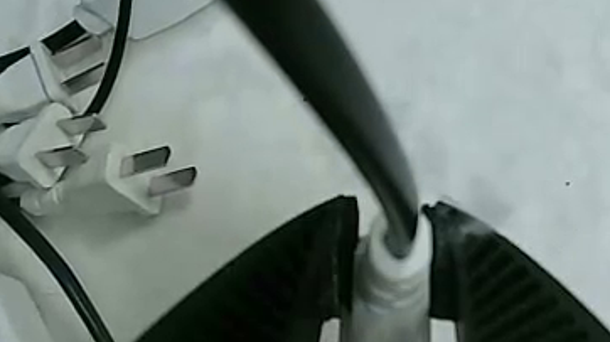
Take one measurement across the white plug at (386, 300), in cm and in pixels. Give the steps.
True size: about 1.2 cm
Opposite edges: (353, 300), (429, 302)
Apparent size = sqrt((429 - 353)^2 + (302 - 300)^2) = 76 px
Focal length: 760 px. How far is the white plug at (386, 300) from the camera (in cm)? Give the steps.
Distance = focal length * true size / apparent size = 760 * 1.2 / 76 = 12.0 cm
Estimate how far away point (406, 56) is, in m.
0.230
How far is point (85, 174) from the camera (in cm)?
21.5
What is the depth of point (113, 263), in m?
0.220
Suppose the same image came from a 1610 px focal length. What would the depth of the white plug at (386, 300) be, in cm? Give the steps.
Distance = focal length * true size / apparent size = 1610 * 1.2 / 76 = 25.4 cm
